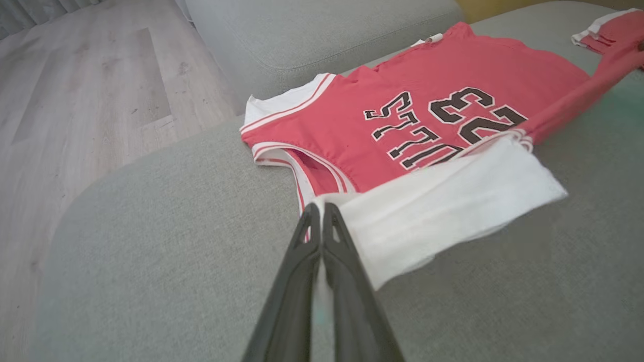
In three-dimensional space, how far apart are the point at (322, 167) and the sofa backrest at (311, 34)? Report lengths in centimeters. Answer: Straight line: 40 centimeters.
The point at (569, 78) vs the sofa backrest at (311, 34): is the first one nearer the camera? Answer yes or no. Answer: yes
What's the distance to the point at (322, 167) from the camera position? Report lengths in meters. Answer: Looks like 0.25 meters.
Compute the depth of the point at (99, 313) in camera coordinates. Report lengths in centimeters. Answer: The camera is 21 centimeters from the point at (99, 313).
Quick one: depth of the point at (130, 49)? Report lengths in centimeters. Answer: Estimated at 149 centimeters.
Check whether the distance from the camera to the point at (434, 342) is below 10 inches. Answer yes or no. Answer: yes
